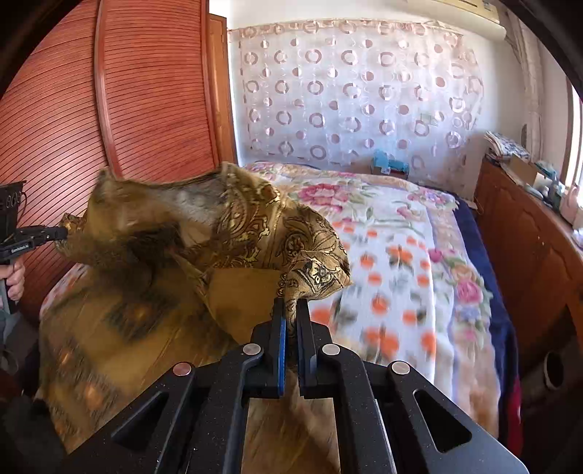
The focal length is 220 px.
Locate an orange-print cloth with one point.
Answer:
(393, 292)

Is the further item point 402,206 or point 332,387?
point 402,206

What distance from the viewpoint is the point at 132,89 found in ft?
2.02

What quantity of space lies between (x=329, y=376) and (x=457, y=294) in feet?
2.23

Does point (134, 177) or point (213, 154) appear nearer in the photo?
point (134, 177)

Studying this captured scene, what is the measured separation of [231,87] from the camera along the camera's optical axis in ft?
5.92

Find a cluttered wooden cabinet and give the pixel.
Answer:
(528,233)

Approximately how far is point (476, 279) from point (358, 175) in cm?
89.0

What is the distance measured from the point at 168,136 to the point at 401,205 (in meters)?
1.18

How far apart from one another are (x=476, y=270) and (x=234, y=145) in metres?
2.31

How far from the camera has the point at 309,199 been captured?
101.8 centimetres

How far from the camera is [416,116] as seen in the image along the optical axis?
1.41 m

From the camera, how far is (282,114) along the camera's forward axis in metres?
1.84

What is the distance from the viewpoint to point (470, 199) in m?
1.54

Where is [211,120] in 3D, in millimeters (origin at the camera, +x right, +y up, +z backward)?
(-470, 771, -1152)

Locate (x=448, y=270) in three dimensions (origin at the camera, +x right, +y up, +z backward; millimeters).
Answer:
(521, -68, -616)

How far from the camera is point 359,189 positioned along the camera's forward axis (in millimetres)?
1095

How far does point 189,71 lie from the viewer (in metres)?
0.85

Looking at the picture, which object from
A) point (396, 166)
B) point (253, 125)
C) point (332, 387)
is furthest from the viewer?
point (253, 125)
